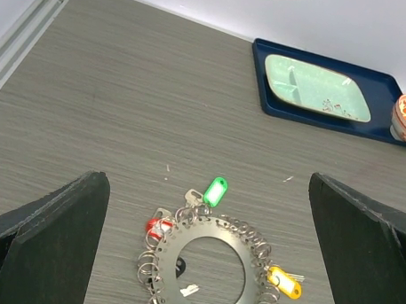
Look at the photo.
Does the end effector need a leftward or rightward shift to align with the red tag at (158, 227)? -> Left.
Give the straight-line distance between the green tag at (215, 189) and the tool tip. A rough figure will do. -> ~32 centimetres.
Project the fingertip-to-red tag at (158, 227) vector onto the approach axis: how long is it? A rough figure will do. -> ~10 centimetres.
